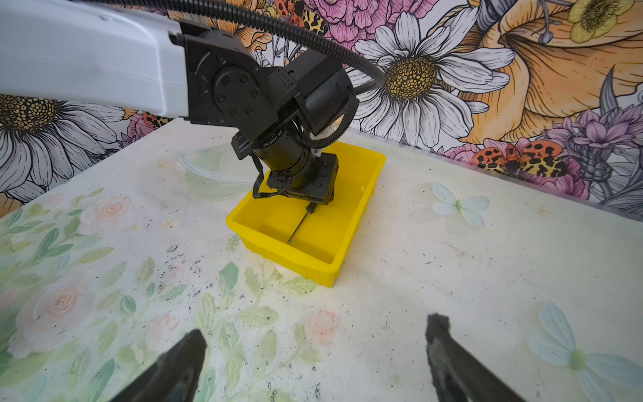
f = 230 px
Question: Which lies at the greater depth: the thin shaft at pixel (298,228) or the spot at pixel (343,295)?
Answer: The thin shaft at pixel (298,228) is further.

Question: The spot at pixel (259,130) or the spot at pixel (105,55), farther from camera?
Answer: The spot at pixel (259,130) is the farther one.

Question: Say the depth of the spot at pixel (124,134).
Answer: 64.2 cm or so.

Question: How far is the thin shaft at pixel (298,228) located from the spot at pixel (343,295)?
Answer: 13.3 cm or so.

